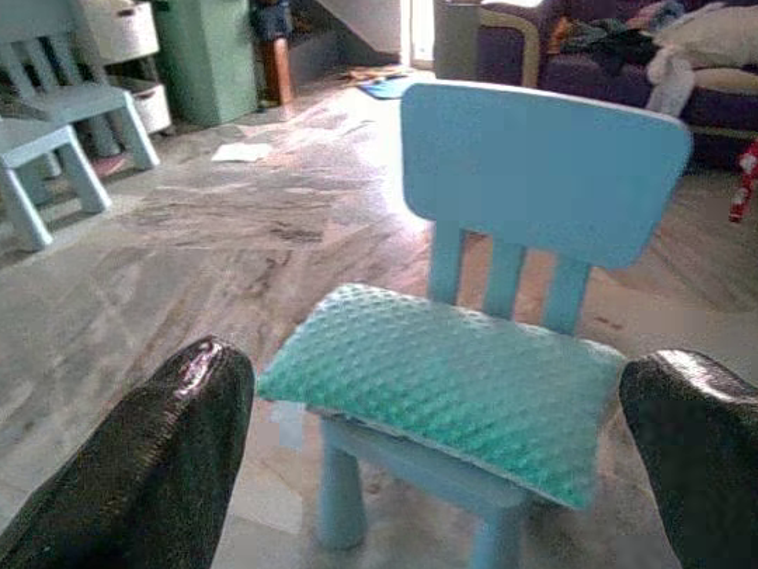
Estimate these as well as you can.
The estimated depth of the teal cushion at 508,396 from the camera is 66.7cm.
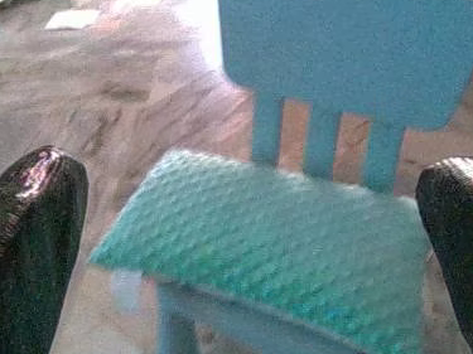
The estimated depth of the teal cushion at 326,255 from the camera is 63.0cm.
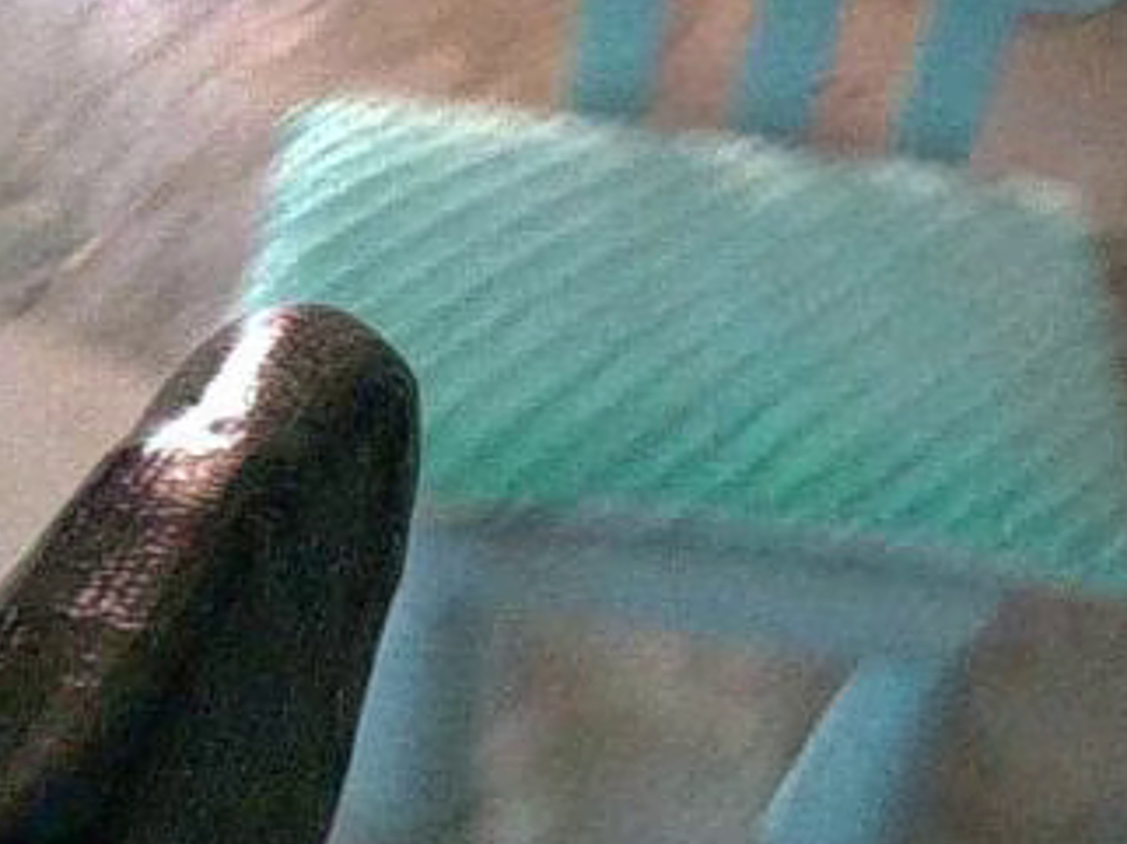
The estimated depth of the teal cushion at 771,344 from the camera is 65.1cm.
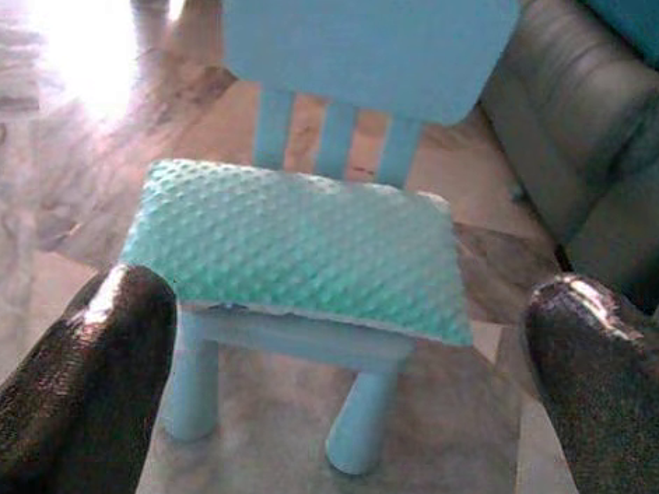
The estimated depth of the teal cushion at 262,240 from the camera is 68.5cm.
